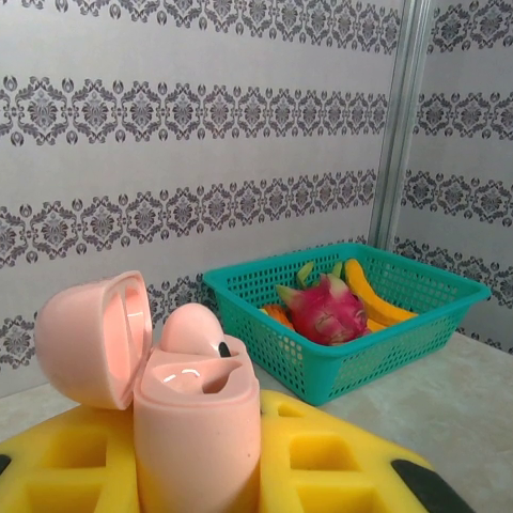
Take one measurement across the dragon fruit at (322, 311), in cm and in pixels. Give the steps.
Actual span ≈ 9.7 cm
Edges: (292, 319), (361, 302)
Span in the image = √((361 − 292)² + (319 − 302)²) = 71 px
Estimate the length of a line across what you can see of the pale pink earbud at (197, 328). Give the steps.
Actual span ≈ 1.2 cm
Edges: (164, 326), (223, 331)
Span in the image = √((223 − 164)² + (331 − 326)²) = 59 px
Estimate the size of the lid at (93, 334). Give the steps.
Actual span ≈ 2.0 cm
Edges: (93, 282), (93, 406)
Span in the image = 406 − 282 = 124 px
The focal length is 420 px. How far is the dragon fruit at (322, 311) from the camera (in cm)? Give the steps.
Depth = focal length × actual span / span in the image = 420 × 9.7 / 71 = 57.4 cm
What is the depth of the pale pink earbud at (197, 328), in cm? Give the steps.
Depth = focal length × actual span / span in the image = 420 × 1.2 / 59 = 8.5 cm
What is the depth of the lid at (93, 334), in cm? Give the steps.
Depth = focal length × actual span / span in the image = 420 × 2.0 / 124 = 6.8 cm
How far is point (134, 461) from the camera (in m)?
0.06
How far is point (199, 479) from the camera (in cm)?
6.0
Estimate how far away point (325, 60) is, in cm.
66.1
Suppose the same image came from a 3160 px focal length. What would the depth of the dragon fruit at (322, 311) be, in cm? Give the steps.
Depth = focal length × actual span / span in the image = 3160 × 9.7 / 71 = 431.7 cm
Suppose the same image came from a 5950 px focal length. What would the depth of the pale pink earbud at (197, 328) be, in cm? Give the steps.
Depth = focal length × actual span / span in the image = 5950 × 1.2 / 59 = 121.0 cm
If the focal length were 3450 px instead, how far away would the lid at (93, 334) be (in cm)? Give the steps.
Depth = focal length × actual span / span in the image = 3450 × 2.0 / 124 = 55.6 cm
